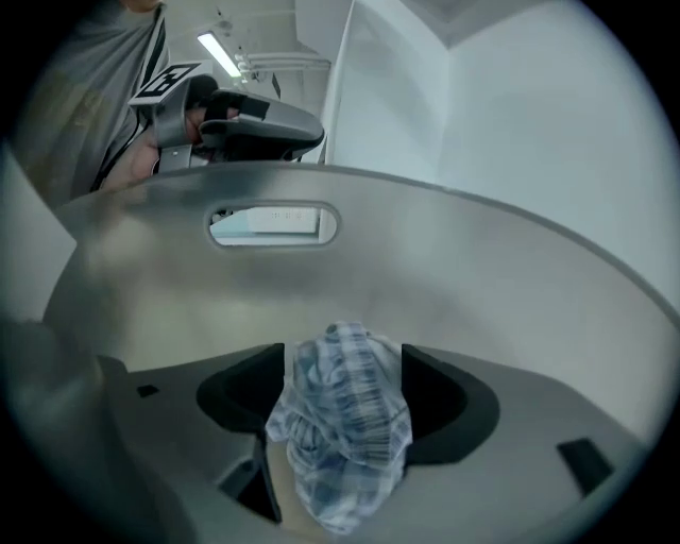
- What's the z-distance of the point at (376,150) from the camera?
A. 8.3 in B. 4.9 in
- A
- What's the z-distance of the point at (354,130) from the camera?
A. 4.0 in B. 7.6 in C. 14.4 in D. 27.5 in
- B
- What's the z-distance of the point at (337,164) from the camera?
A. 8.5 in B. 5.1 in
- A
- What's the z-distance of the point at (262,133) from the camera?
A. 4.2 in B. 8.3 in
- A
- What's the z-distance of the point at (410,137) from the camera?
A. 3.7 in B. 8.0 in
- B
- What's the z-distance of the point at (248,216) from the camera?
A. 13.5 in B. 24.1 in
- B
